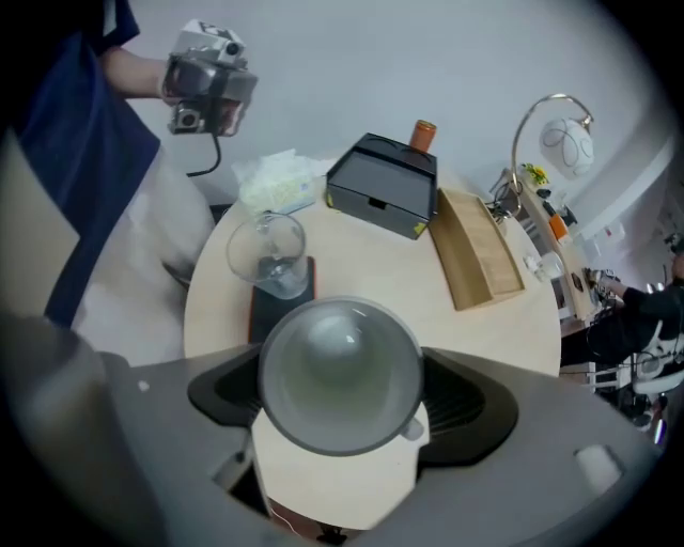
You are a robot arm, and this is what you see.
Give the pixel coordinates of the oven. Oven not found
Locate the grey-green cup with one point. x=339, y=370
